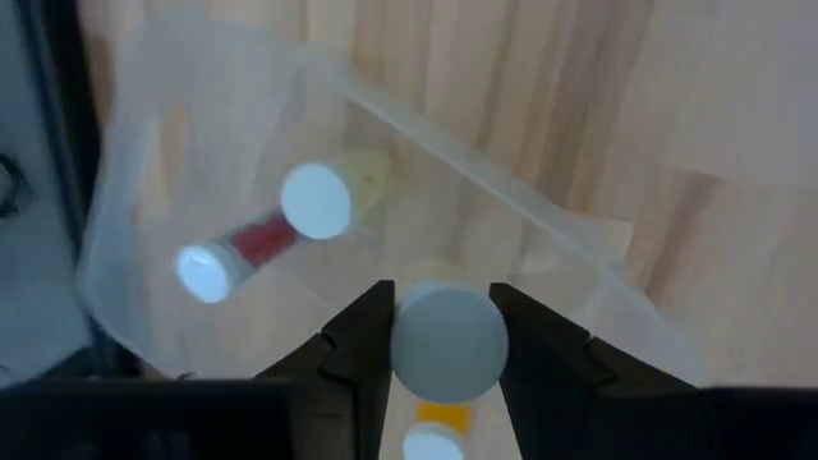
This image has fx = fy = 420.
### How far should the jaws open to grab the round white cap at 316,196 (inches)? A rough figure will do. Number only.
1

